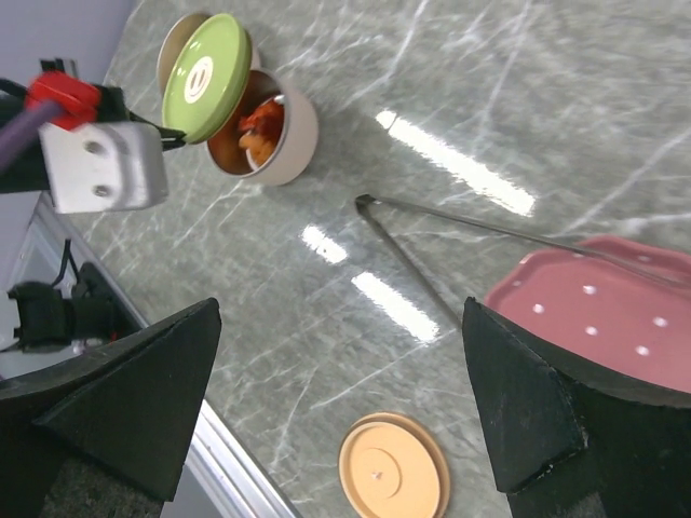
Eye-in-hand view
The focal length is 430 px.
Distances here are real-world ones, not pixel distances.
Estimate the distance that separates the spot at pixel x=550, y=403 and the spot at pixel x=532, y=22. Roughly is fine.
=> Best guess: 39 cm.
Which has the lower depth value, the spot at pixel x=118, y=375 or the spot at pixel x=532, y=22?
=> The closer one is the spot at pixel x=118, y=375.
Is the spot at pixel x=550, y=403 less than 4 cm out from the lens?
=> no
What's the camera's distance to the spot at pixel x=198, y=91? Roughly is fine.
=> About 36 cm.
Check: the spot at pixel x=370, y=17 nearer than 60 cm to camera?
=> yes
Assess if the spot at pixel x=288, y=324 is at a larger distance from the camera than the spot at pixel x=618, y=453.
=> yes
